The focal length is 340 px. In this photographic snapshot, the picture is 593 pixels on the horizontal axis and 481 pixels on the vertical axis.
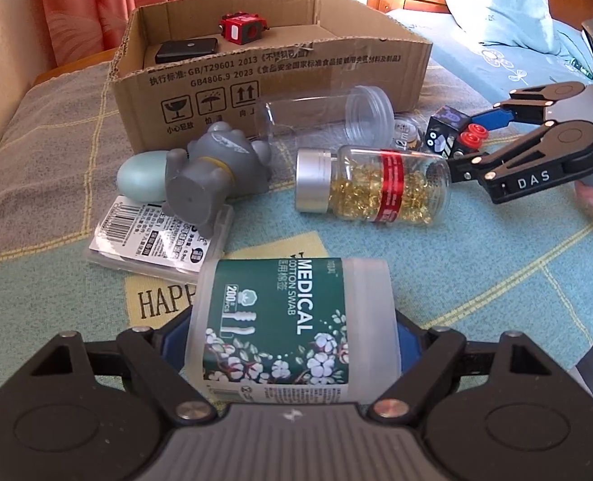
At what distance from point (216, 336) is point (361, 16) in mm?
359

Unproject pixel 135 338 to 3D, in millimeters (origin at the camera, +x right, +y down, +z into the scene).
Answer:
(-47, 29, 87)

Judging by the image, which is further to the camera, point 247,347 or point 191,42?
point 191,42

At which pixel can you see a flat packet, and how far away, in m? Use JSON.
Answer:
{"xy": [161, 240], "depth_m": 0.185}

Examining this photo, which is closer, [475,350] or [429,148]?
[475,350]

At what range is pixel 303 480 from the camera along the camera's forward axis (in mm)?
43

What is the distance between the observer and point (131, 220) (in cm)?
19.3

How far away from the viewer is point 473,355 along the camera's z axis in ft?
0.277

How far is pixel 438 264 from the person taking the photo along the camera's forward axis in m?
0.197

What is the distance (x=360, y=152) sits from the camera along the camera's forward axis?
7.40 inches

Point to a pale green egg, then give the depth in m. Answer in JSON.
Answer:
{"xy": [141, 177], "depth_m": 0.187}

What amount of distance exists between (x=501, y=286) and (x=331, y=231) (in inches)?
4.72

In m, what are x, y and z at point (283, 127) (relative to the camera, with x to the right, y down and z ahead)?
(-0.008, -0.071, 0.203)

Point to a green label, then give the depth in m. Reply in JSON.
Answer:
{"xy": [292, 330], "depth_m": 0.120}

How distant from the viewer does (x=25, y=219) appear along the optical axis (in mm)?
196

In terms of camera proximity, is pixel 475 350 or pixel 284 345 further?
pixel 284 345

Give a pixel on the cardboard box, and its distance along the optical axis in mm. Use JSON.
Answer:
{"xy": [269, 69], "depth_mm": 208}

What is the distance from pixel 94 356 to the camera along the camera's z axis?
81mm

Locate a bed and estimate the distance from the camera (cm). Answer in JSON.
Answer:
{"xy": [499, 42], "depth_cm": 83.5}

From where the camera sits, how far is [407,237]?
209mm

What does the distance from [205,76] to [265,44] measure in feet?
0.673

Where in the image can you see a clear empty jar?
(323, 118)

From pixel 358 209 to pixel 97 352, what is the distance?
152 mm
